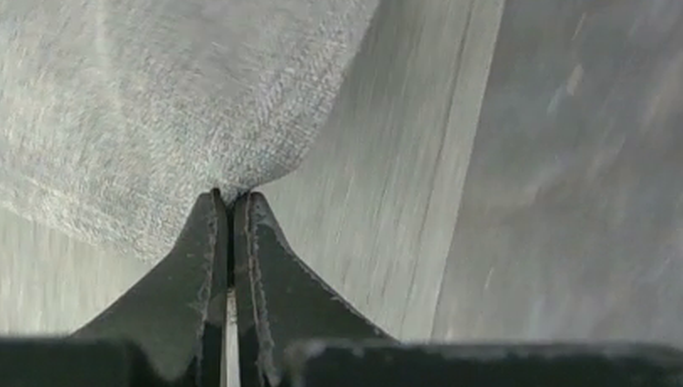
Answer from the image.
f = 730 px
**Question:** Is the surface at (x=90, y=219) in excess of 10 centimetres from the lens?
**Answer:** Yes.

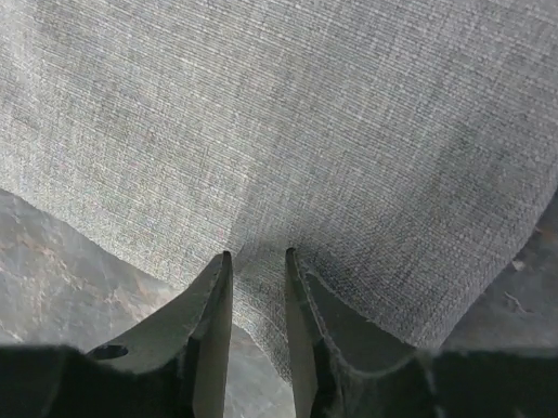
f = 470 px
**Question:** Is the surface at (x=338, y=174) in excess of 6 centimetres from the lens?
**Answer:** Yes.

